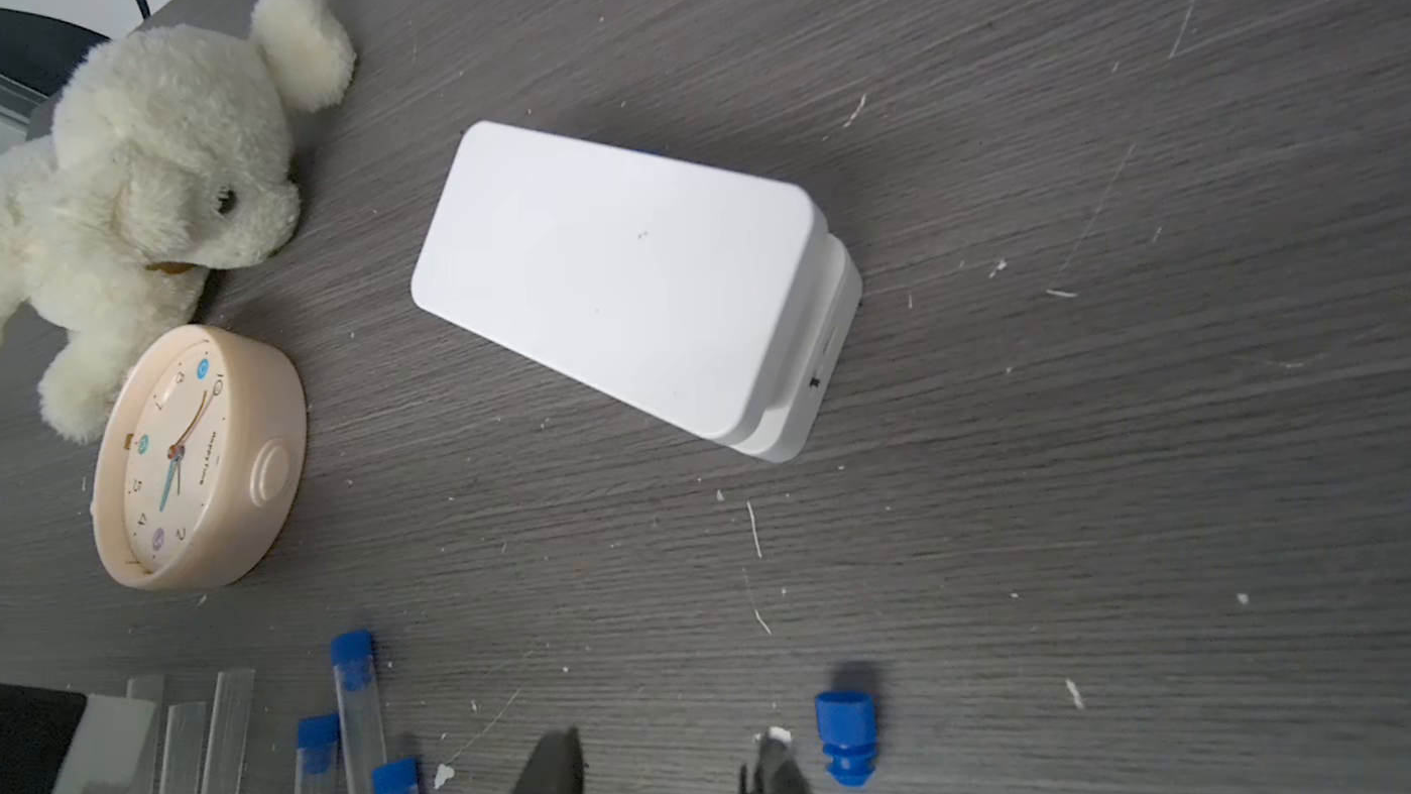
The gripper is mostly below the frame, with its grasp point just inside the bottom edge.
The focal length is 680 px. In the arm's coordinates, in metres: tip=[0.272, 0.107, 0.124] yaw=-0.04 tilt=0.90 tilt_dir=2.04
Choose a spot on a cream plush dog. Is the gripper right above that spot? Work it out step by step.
Cream plush dog: at (96, 221)
Where the gripper would land: (903, 682)
Offset right in the picture ~ -0.311 m
Offset up in the picture ~ 0.167 m
Picture right, in the arm's axes = (cos(yaw), sin(yaw)) = (cos(-0.04), sin(-0.04)) = (0.999, -0.040)
Picture up, in the arm's axes = (-sin(yaw), cos(yaw)) = (0.040, 0.999)
Move = offset right * picture right + offset up * picture up = -0.311 * (0.999, -0.040) + 0.167 * (0.040, 0.999) = (-0.304, 0.179) m
Target = tip + move = (0.272, 0.107) + (-0.304, 0.179) = (-0.032, 0.286) m
Distance to move = sqrt((-0.304)**2 + 0.179**2) = 0.353 m
Lined up (within 0.02 m)? 0.353 >= 0.02, so no
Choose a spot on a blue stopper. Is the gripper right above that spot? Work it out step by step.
Blue stopper: at (849, 721)
Where the gripper would land: (903, 682)
Offset right in the picture ~ -0.012 m
Offset up in the picture ~ -0.009 m
Picture right, in the arm's axes = (cos(yaw), sin(yaw)) = (cos(-0.04), sin(-0.04)) = (0.999, -0.040)
Picture up, in the arm's axes = (-sin(yaw), cos(yaw)) = (0.040, 0.999)
Move = offset right * picture right + offset up * picture up = -0.012 * (0.999, -0.040) + (-0.009) * (0.040, 0.999) = (-0.012, -0.009) m
Target = tip + move = (0.272, 0.107) + (-0.012, -0.009) = (0.260, 0.098) m
Distance to move = sqrt((-0.012)**2 + (-0.009)**2) = 0.015 m
Lined up (within 0.02 m)? 0.015 < 0.02, so yes
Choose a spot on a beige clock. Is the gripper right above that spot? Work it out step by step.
Beige clock: at (197, 478)
Where the gripper would land: (903, 682)
Offset right in the picture ~ -0.311 m
Offset up in the picture ~ 0.069 m
Picture right, in the arm's axes = (cos(yaw), sin(yaw)) = (cos(-0.04), sin(-0.04)) = (0.999, -0.040)
Picture up, in the arm's axes = (-sin(yaw), cos(yaw)) = (0.040, 0.999)
Move = offset right * picture right + offset up * picture up = -0.311 * (0.999, -0.040) + 0.069 * (0.040, 0.999) = (-0.308, 0.081) m
Target = tip + move = (0.272, 0.107) + (-0.308, 0.081) = (-0.036, 0.188) m
Distance to move = sqrt((-0.308)**2 + 0.081**2) = 0.318 m
Lined up (within 0.02 m)? 0.318 >= 0.02, so no
